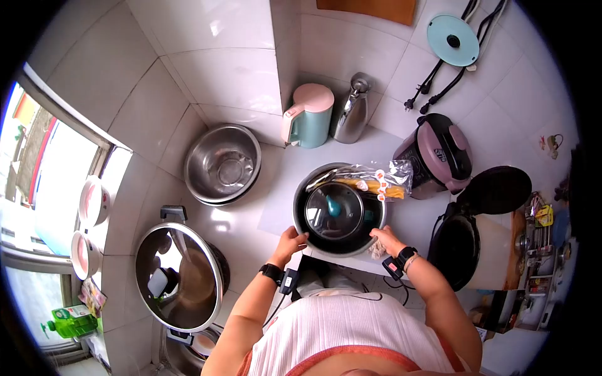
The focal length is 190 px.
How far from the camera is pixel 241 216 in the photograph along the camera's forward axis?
2.494 feet

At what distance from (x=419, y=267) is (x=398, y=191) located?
0.230 meters

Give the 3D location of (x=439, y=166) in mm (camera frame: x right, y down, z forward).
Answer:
(430, -76, 429)

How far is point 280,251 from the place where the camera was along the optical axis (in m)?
0.488

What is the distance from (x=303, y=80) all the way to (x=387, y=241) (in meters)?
0.576

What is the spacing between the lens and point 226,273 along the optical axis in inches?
24.22

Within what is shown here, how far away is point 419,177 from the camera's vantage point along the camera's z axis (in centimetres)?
50.9

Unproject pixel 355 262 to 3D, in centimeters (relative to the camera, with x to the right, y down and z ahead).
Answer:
(24.7, 26.2, 66.9)

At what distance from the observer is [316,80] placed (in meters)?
0.560

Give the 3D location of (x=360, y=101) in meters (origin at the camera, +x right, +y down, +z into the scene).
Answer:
(0.227, -0.294, 0.541)

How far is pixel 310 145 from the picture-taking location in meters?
0.735

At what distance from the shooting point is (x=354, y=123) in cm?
63.3

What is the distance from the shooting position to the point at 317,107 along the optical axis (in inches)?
21.31

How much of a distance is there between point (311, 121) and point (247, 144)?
0.978 ft

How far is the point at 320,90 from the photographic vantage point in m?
0.551
